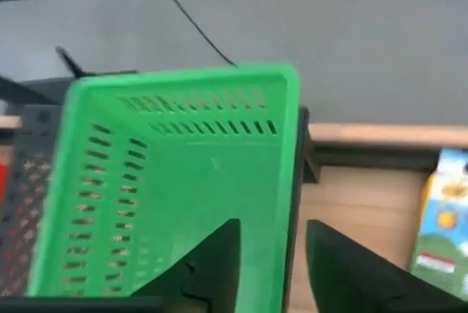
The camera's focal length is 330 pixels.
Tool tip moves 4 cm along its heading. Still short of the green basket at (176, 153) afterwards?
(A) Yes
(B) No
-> (A) Yes
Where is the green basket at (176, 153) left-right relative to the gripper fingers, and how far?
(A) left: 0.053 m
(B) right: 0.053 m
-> (A) left: 0.053 m
